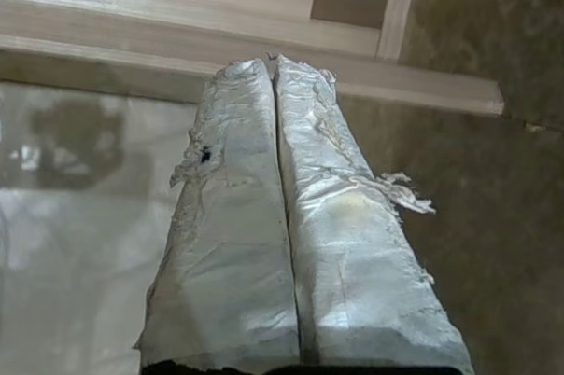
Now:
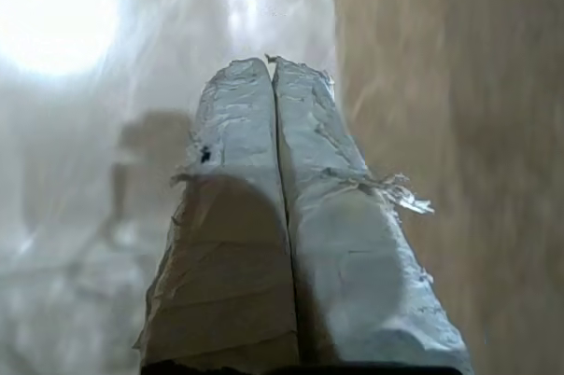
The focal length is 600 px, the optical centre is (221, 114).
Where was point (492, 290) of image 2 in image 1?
[413, 142]
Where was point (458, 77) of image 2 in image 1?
out of view
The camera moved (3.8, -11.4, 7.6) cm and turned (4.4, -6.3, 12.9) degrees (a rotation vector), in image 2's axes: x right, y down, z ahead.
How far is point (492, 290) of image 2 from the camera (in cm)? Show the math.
In image 1: (413, 142)
Lens distortion: small
Without the rotation = (413, 142) rotated by (-4.4, 6.3, -12.9) degrees = (496, 137)
Shift in y = 137 − 290 = -153 px
Pixels from centre = 137 − 114 = 23 px
Depth = (focal length × move down − pixels from centre × move ahead) ÷ shift = (600 × (-11.4) − 23 × 7.6) ÷ (-153) = (-6840 − 174.8) ÷ (-153) = -7014.8 ÷ (-153) = 45.8 cm
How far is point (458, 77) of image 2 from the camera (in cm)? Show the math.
In image 1: out of view, so can't triangulate
Estimated depth ≈ 45.8 cm
